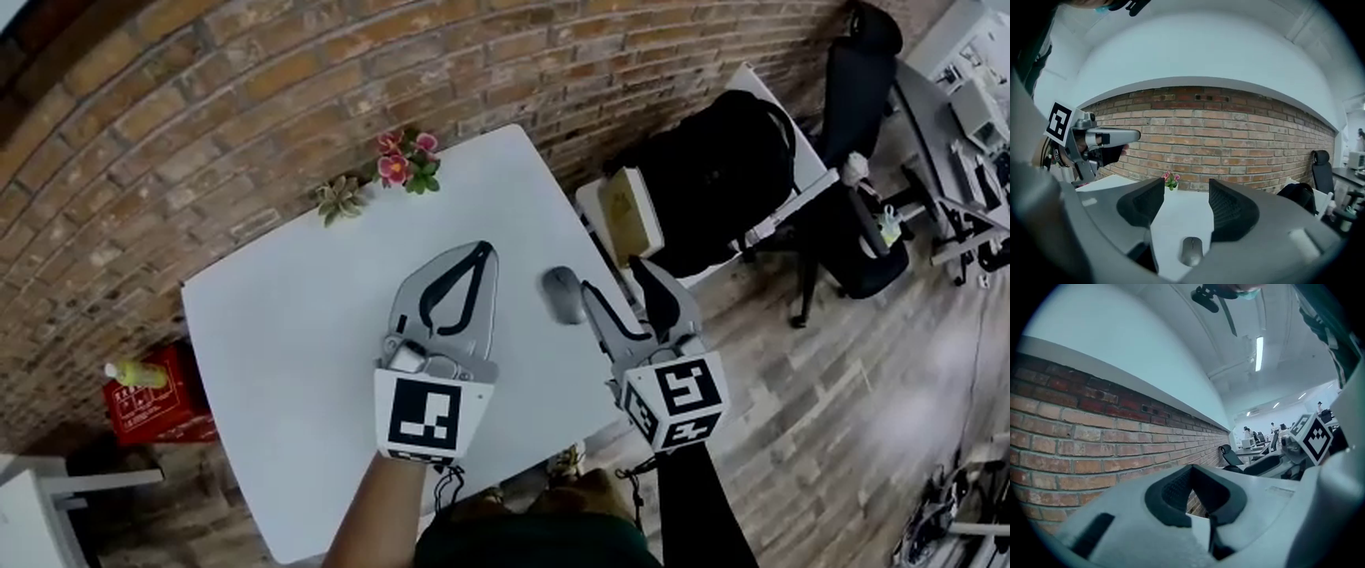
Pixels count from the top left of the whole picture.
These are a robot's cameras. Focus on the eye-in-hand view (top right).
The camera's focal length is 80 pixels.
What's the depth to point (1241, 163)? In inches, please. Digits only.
18.8
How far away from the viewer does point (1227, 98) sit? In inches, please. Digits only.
19.4
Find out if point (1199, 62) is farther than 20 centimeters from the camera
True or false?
True.
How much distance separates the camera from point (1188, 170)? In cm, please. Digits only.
51.5
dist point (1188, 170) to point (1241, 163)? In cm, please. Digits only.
34.4
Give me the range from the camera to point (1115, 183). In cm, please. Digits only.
46.1
